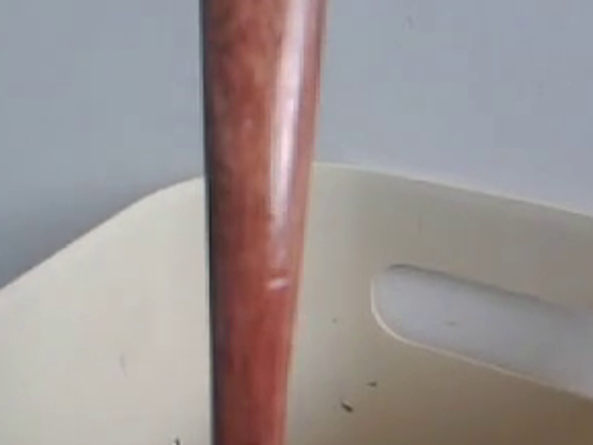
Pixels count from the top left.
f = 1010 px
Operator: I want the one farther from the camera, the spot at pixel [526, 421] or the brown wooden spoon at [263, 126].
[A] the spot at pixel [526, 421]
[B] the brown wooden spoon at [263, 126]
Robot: [A] the spot at pixel [526, 421]
